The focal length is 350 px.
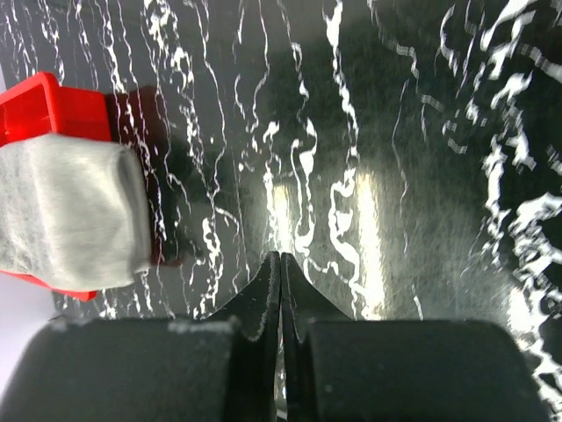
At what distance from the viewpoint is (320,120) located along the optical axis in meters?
0.292

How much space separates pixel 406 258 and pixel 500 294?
6.8 centimetres

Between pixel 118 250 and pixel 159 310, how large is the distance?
122mm

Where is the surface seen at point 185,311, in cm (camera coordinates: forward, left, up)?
(45.9, 13.2, -12.9)

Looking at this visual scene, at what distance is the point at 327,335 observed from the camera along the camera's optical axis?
1.33 inches

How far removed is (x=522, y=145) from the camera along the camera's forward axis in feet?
0.704

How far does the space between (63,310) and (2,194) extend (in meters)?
0.372

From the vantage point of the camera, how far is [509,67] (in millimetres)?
211

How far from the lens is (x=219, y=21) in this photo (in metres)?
0.335

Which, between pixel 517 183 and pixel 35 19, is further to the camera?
pixel 35 19

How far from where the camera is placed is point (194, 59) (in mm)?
364

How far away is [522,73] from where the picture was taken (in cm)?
20.8

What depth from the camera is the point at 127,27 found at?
1.377 ft

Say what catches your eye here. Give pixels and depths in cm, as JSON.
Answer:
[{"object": "table", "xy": [421, 133], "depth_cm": 24.8}]

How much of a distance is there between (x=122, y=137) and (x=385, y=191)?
0.371 metres

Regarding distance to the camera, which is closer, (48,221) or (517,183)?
(517,183)

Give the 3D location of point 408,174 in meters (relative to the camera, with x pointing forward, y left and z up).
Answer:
(0.258, -0.093, 0.030)

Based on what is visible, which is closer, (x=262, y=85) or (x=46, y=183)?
(x=262, y=85)
